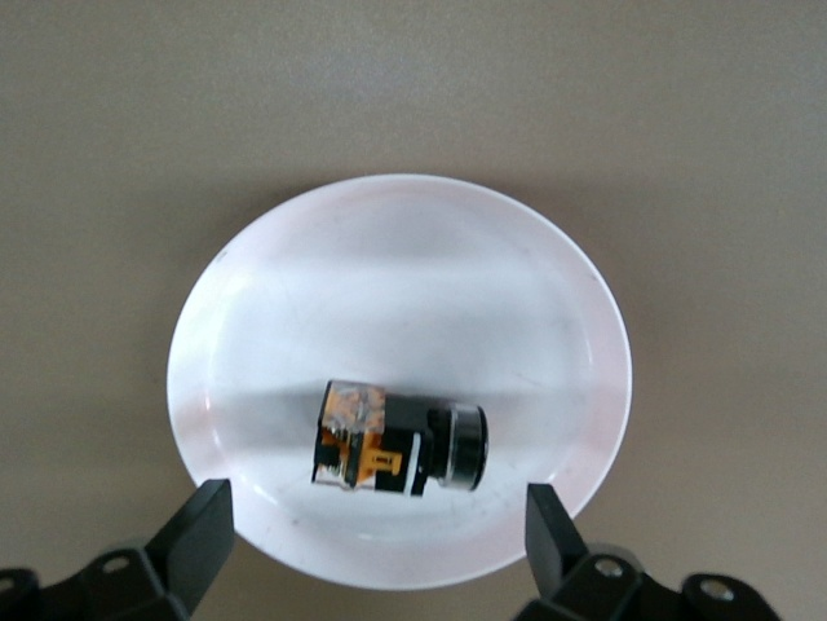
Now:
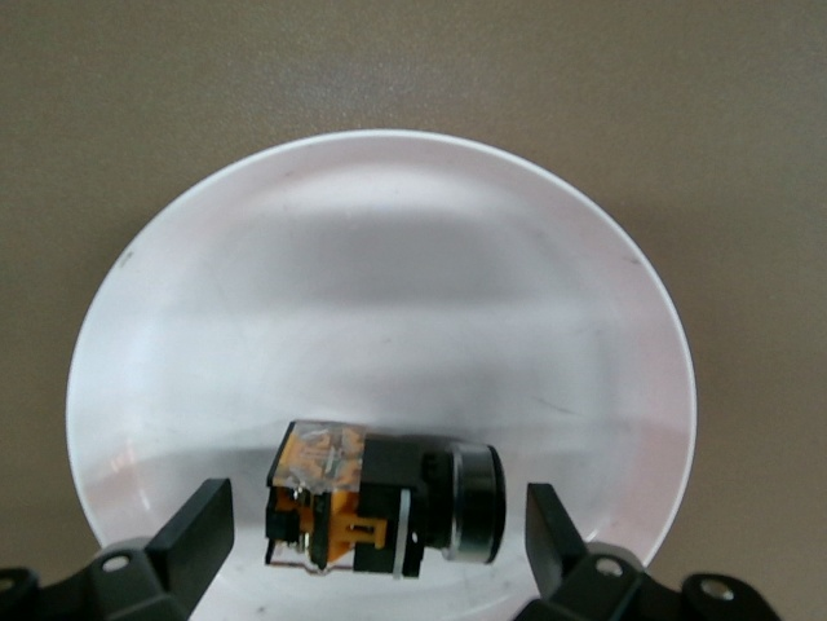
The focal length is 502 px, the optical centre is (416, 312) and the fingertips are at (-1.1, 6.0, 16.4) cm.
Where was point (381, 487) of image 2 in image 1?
[399, 431]
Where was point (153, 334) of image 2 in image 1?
[229, 310]
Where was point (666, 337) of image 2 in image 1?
[613, 332]
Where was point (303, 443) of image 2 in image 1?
[339, 397]
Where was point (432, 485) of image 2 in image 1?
[435, 432]
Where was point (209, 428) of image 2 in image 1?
[266, 382]
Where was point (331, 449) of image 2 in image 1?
[360, 403]
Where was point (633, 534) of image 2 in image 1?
[582, 478]
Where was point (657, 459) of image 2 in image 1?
[602, 421]
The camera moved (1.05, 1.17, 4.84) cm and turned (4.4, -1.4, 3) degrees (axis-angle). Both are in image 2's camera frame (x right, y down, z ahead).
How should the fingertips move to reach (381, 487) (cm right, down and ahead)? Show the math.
In image 1: (399, 431)
Lens distortion: small
Corrected for the turn = (399, 431) rotated by (-4.4, 1.4, -3) degrees = (418, 473)
Shift in x = 418 - 381 = 37 px
Pixels from centre = 418 - 416 = 2 px
Depth = (focal length * move right - pixels from centre * move ahead) / shift = (502 * 1.05 - 2 * 4.84) / 37 = (527.1 - 9.68) / 37 = 517.42 / 37 = 14.0 cm
Right of the camera = (x - centre x) * depth / focal length = (381 - 416) * 14.0 / 502 = -1.0 cm
Down from the camera = (y - centre y) * depth / focal length = (487 - 312) * 14.0 / 502 = 4.9 cm
From the fingertips = (right, down, depth) - fingertips = (-1.0, 4.9, 14.0) - (-1.1, 6.0, 16.4) = (0.1, -1.1, -2.4) cm
Between the fingers? maybe
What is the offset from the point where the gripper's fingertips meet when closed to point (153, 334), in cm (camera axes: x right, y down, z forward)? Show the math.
In image 1: (229, 310)
Lens distortion: small
Corrected for the turn = (229, 310) rotated by (-4.4, 1.4, -3) degrees = (243, 358)
Shift in x = 243 - 153 = 90 px
Pixels from centre = 243 - 416 = -173 px
Depth = (focal length * move right - pixels from centre * move ahead) / shift = (502 * 1.05 - (-173) * 4.84) / 90 = (527.1 - (-837.32)) / 90 = 1364.42 / 90 = 15.2 cm
Right of the camera = (x - centre x) * depth / focal length = (153 - 416) * 15.2 / 502 = -8.0 cm
Down from the camera = (y - centre y) * depth / focal length = (334 - 312) * 15.2 / 502 = 0.7 cm
From the fingertips = (right, down, depth) - fingertips = (-8.0, 0.7, 15.2) - (-1.1, 6.0, 16.4) = (-6.9, -5.3, -1.2) cm
Between the fingers? no
